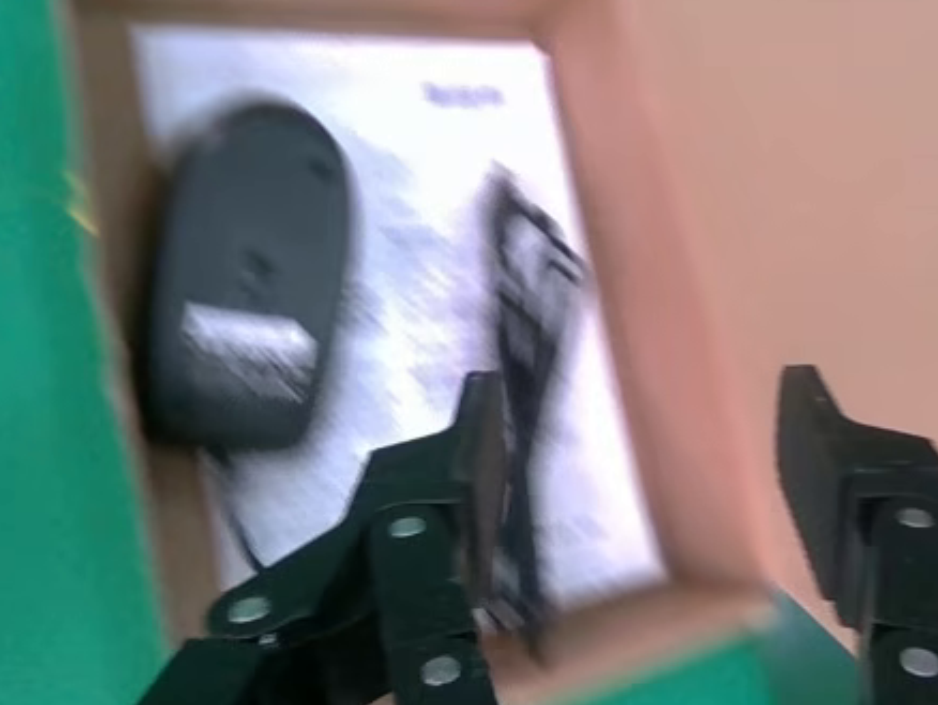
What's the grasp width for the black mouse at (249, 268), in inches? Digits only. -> 2.2
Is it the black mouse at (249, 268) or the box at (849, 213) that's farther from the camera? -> box
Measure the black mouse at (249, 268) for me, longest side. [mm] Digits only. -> 110
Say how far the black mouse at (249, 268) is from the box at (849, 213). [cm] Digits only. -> 22.7
